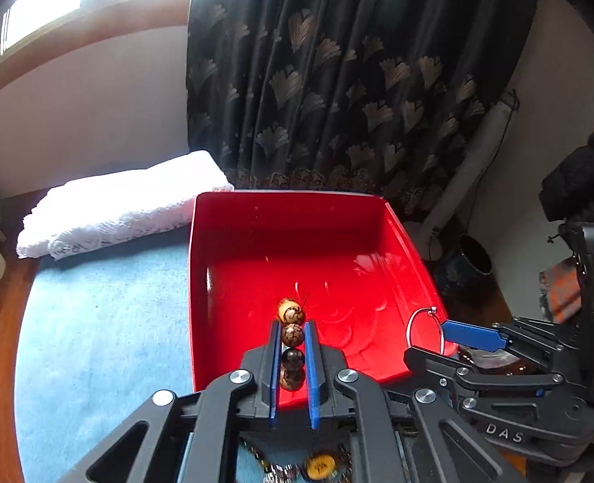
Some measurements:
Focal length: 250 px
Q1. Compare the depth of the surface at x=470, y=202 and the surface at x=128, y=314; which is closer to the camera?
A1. the surface at x=128, y=314

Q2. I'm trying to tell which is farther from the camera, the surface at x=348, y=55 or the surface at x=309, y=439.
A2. the surface at x=348, y=55

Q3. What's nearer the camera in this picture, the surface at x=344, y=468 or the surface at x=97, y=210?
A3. the surface at x=344, y=468

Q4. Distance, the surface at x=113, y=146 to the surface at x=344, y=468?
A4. ~1141 millimeters

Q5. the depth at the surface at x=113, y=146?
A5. ~752 millimeters

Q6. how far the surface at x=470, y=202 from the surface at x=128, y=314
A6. ~1295 millimeters

